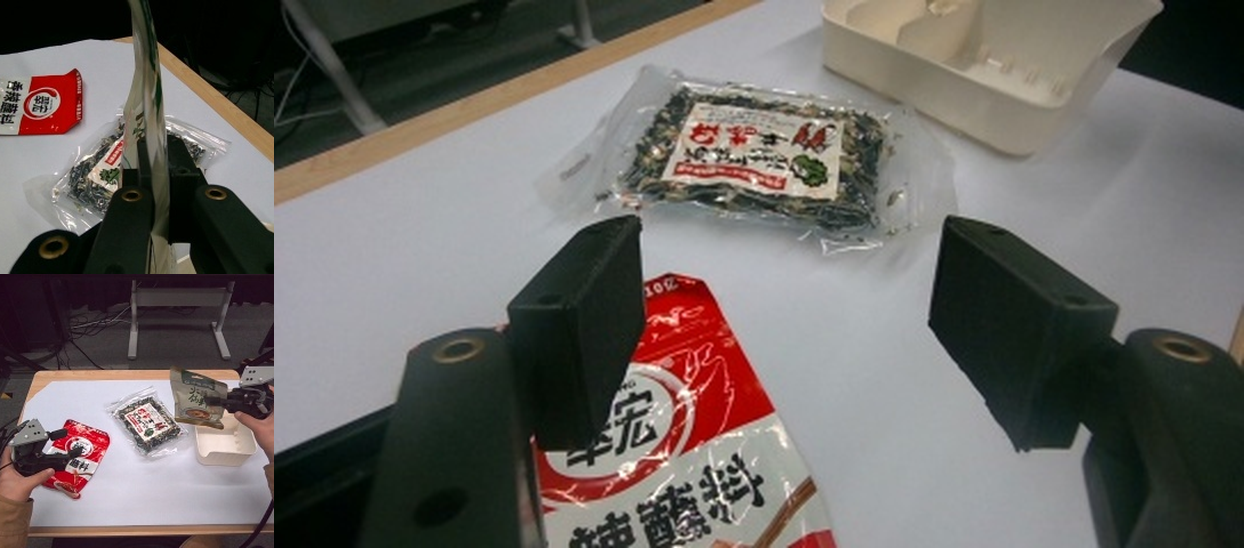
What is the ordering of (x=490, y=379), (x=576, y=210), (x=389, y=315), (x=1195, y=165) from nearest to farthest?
(x=490, y=379) → (x=389, y=315) → (x=576, y=210) → (x=1195, y=165)

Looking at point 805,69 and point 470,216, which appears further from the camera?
point 805,69

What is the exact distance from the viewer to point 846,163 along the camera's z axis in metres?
0.355

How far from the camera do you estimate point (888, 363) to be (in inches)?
10.57

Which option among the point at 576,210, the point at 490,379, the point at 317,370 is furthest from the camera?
the point at 576,210

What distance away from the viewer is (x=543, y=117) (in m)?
0.403

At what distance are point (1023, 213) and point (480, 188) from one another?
384mm

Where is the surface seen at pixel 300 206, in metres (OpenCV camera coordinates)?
(-0.306, -0.046, 0.328)

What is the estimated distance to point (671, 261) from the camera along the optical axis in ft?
1.013

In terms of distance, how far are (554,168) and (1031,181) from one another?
351mm

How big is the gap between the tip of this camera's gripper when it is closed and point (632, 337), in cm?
3.6

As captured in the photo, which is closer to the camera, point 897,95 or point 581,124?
point 581,124

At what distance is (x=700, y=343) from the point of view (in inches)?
10.58

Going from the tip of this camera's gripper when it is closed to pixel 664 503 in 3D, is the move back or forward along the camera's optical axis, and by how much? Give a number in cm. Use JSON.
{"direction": "forward", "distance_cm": 10.6}

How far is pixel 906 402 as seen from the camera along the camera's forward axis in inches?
10.03

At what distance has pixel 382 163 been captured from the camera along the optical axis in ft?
1.182

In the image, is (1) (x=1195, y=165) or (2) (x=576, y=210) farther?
(1) (x=1195, y=165)

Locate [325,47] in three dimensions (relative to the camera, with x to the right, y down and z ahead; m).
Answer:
(-1.116, -0.589, 1.271)

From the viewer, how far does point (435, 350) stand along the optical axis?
2.88 inches

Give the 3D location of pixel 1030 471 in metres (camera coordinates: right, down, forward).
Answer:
(0.129, 0.094, 0.235)

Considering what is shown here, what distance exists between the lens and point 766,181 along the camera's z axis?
13.23 inches

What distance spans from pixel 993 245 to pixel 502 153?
0.376 m

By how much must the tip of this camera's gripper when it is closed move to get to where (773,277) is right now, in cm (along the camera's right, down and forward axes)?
(0.4, 0.6, 19.6)

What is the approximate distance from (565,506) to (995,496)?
19.3cm

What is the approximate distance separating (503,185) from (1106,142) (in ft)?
1.564

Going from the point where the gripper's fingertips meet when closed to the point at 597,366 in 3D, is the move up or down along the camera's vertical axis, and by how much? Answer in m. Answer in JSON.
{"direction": "down", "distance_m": 0.020}

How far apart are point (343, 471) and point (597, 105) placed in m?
0.400
